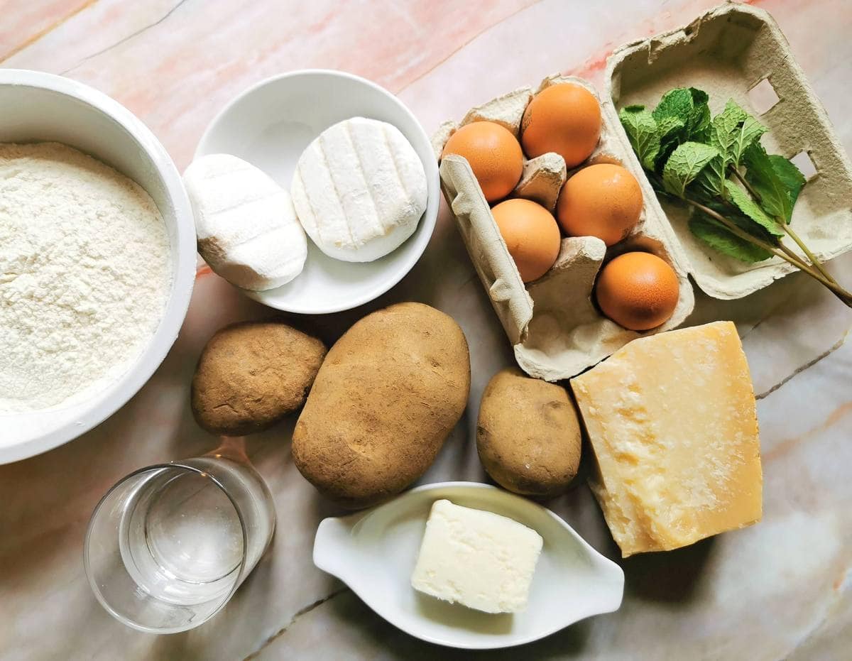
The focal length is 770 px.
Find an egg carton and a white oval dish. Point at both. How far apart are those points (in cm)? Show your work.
Egg carton: pixel (568, 285), depth ≈ 42.1 cm
White oval dish: pixel (456, 625), depth ≈ 41.9 cm
Offset in the image plane ≈ 19.4 cm
Depth offset = 42.1 − 41.9 = 0.2 cm
Straight-line distance = √(offset in the image plane² + depth offset²) = √(19.4² + 0.2²) = 19.4 cm
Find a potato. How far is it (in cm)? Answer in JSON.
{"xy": [383, 405], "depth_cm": 39.3}
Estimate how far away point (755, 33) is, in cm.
44.3
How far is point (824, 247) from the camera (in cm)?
43.3
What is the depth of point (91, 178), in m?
0.379
